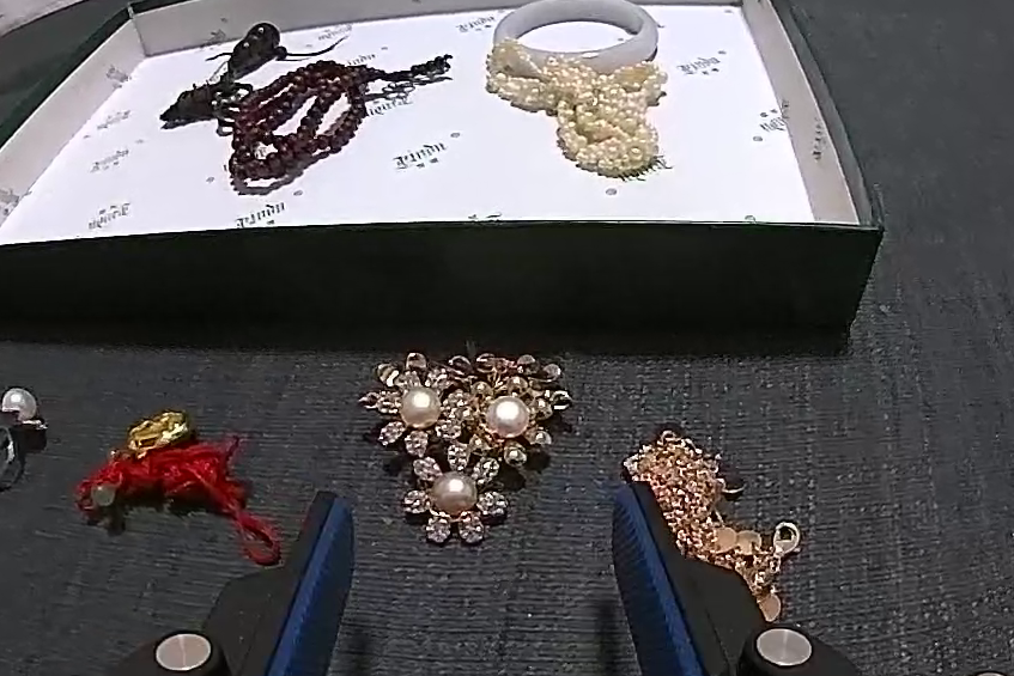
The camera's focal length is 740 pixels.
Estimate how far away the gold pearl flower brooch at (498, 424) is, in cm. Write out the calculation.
True size ≈ 3.8 cm
Endpoints: (412, 461), (567, 395)
Size in pixels = √((567 − 412)² + (461 − 395)²) = 168 px
Distance = focal length × true size / size in pixels = 740 × 3.8 / 168 = 16.7 cm
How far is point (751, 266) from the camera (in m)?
0.162
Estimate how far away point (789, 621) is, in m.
0.128
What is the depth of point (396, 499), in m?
0.161
